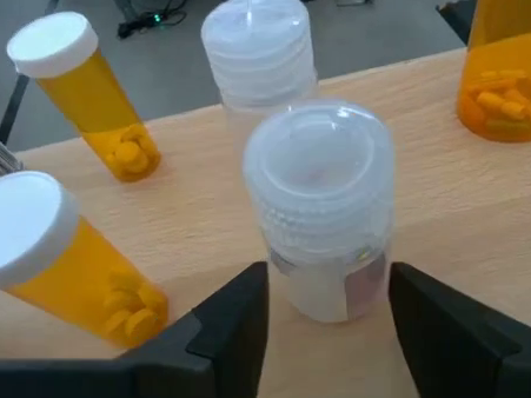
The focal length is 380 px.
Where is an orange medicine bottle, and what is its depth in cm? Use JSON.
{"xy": [19, 245], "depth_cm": 7.1}
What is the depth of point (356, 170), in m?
0.07
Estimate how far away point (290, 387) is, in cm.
10.5
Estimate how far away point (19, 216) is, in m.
0.08
